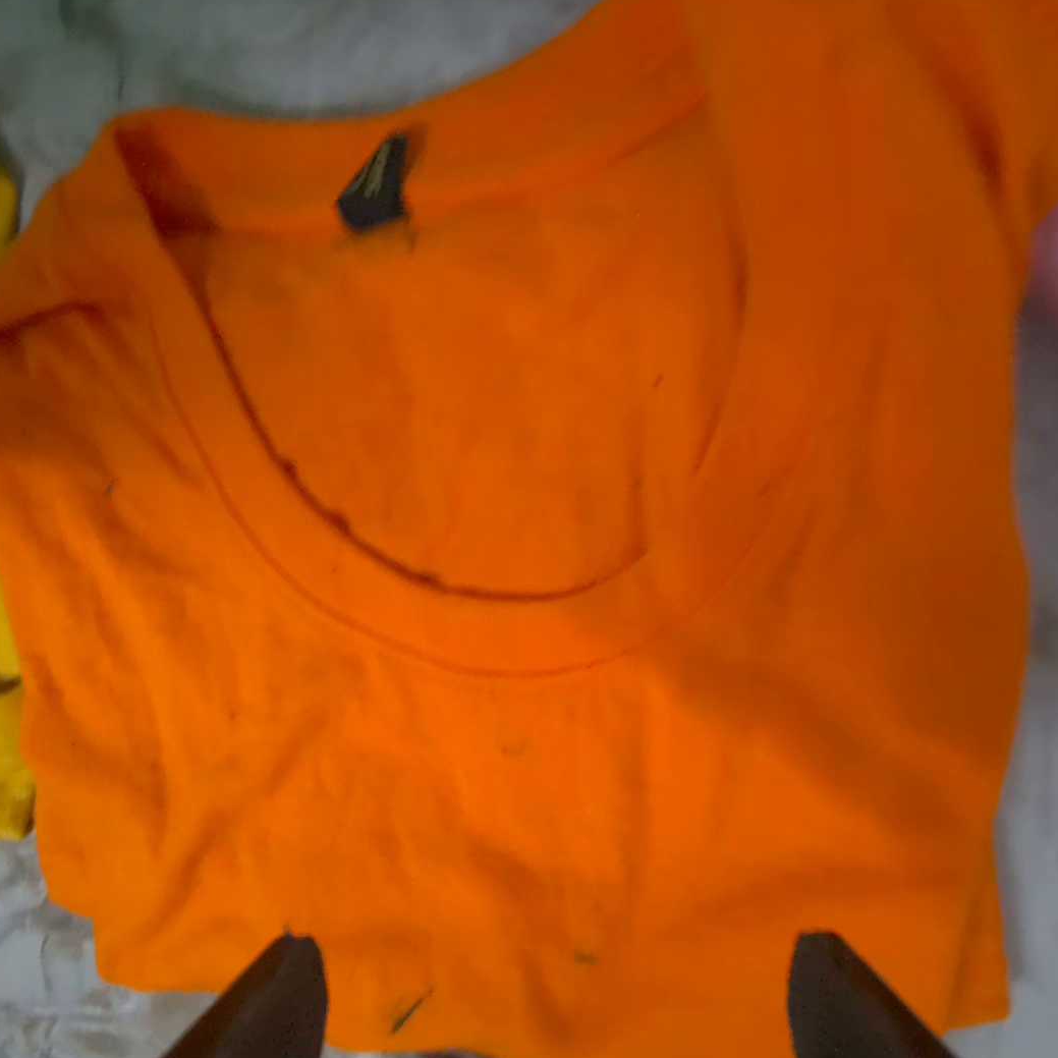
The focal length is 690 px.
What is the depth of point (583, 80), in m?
0.127
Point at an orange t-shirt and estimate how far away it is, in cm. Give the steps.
Pixel: (503, 516)
Edges: (386, 1049), (548, 45)
Size in the image = √((548 − 386)² + (1049 − 45)²) = 1017 px
True size ≈ 20.4 cm
Depth = focal length × true size ÷ size in the image = 690 × 20.4 ÷ 1017 = 13.8 cm
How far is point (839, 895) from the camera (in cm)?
13.3
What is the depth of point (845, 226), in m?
0.112
